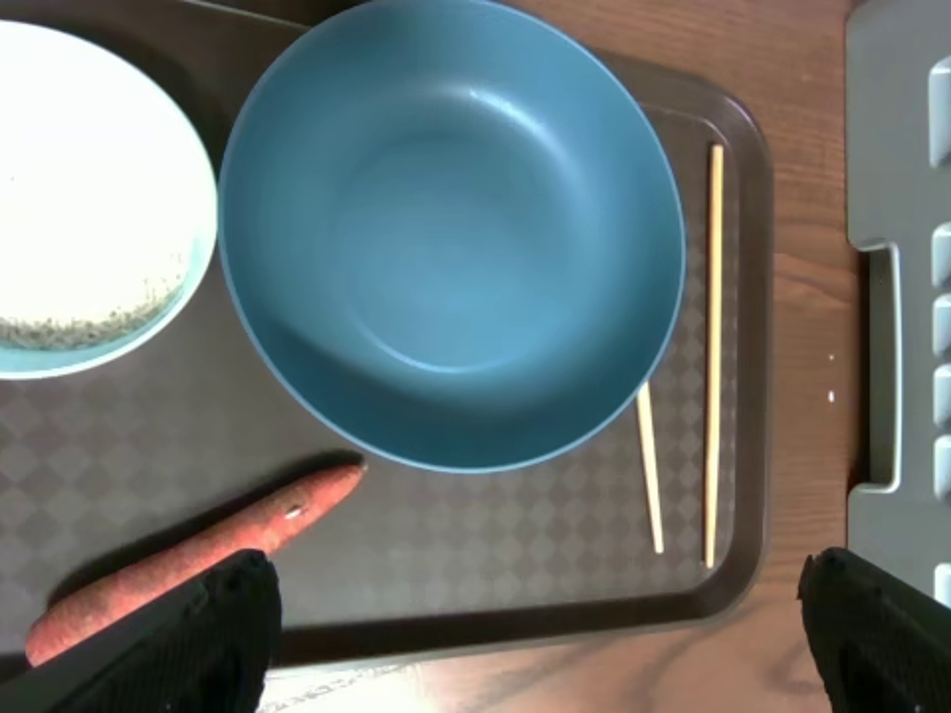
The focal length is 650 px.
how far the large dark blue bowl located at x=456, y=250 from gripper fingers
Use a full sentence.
From the end effector fingertips to the large dark blue bowl it is 0.237 meters.

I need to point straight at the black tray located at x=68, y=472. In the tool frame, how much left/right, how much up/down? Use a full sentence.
To line the gripper up with the black tray located at x=68, y=472 in its own frame, it should move 0.184 meters to the left and 0.079 meters down.

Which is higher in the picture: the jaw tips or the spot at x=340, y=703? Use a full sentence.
The jaw tips are higher in the picture.

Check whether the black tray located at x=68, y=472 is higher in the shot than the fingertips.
Yes.

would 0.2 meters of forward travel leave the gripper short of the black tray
No.

